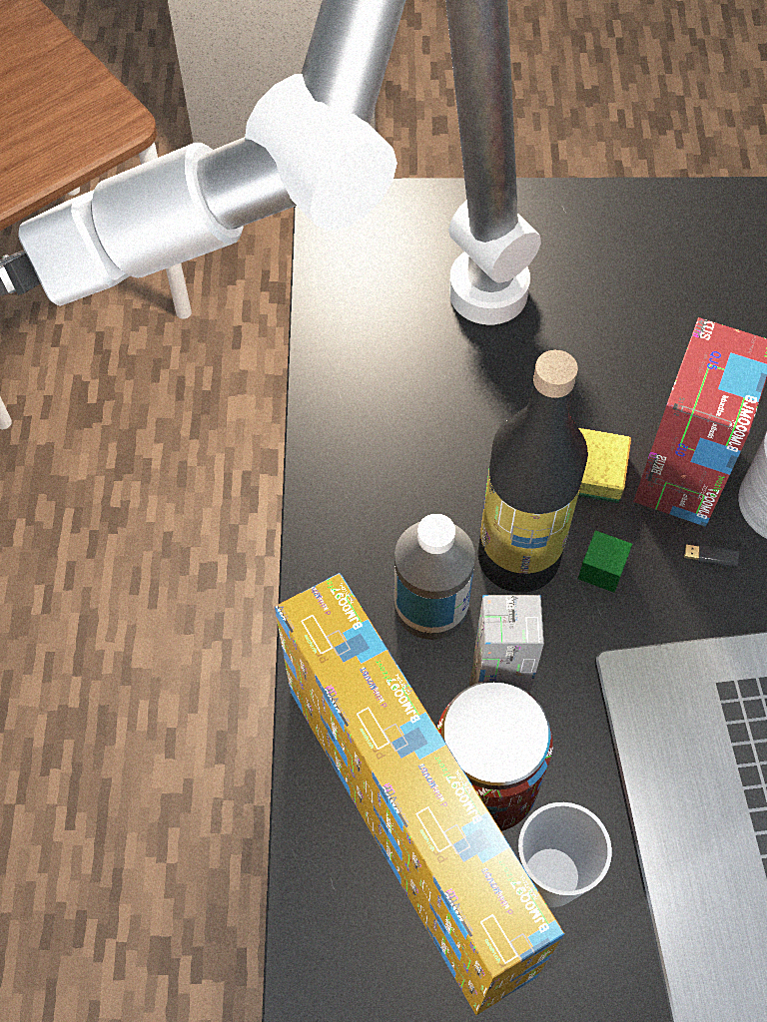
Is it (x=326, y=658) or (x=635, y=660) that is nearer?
(x=326, y=658)

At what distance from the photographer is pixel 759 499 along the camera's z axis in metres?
1.165

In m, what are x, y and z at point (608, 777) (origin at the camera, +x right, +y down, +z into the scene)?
(0.190, 0.225, 1.088)

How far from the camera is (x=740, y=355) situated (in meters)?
1.092

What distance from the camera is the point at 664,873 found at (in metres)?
1.038

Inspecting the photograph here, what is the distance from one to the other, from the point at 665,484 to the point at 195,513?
114.8 cm

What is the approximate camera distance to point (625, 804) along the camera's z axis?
1.073 meters

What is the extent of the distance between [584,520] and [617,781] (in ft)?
0.819

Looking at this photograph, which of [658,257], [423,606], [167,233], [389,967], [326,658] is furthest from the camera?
[658,257]

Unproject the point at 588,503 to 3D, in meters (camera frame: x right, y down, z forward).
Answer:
(0.193, -0.007, 1.214)

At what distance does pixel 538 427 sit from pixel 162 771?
1174 millimetres

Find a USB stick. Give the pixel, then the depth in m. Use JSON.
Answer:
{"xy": [713, 555], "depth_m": 1.178}

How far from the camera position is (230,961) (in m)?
1.821

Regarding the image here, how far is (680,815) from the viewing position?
106.1cm

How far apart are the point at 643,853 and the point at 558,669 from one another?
0.174m

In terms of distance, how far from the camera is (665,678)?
1118 mm

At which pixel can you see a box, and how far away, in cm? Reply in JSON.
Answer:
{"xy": [704, 421], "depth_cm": 106.7}

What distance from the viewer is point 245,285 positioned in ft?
7.849

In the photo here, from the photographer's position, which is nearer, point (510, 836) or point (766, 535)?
point (510, 836)
